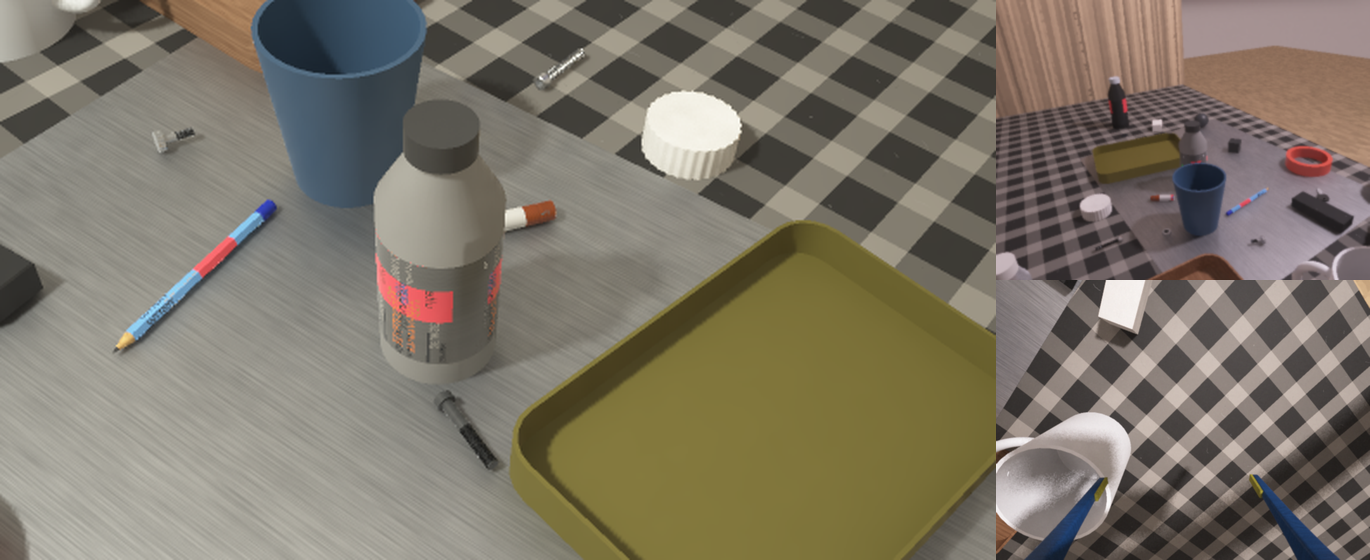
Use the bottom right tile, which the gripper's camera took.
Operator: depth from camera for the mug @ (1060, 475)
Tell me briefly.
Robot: The range from the camera to the mug @ (1060, 475) is 23.5 cm.
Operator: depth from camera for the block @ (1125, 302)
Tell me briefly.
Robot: The range from the camera to the block @ (1125, 302) is 17.5 cm.
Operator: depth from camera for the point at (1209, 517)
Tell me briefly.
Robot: The range from the camera to the point at (1209, 517) is 29.6 cm.
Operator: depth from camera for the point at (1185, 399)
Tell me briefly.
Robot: The range from the camera to the point at (1185, 399) is 24.2 cm.
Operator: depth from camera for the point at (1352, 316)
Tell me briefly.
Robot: The range from the camera to the point at (1352, 316) is 23.1 cm.
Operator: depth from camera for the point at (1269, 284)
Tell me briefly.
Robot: The range from the camera to the point at (1269, 284) is 21.4 cm.
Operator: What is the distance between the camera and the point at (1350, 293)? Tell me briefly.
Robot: From where the picture was taken, the point at (1350, 293) is about 22.3 cm away.
